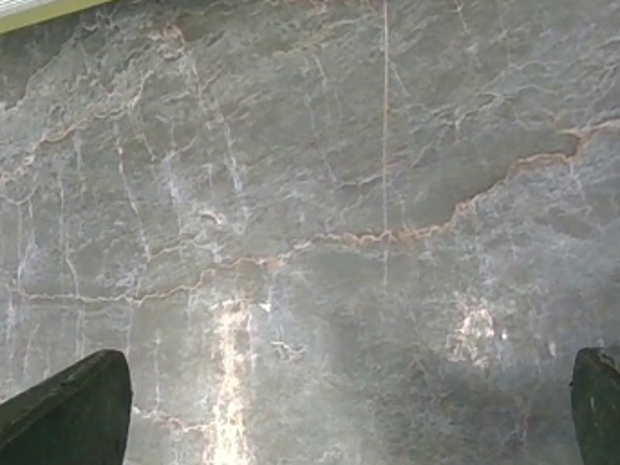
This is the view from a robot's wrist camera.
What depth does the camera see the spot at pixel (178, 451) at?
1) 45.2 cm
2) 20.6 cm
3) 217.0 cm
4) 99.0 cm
2

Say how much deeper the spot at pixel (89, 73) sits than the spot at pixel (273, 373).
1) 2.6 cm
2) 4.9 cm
2

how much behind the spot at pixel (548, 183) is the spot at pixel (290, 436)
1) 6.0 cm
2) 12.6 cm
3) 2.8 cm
3

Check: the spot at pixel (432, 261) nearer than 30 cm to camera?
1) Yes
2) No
1

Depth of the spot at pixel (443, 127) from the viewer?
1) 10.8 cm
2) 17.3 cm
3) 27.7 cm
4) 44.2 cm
2

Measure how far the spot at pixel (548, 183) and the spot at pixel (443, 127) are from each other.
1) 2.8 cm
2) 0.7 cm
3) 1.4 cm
1

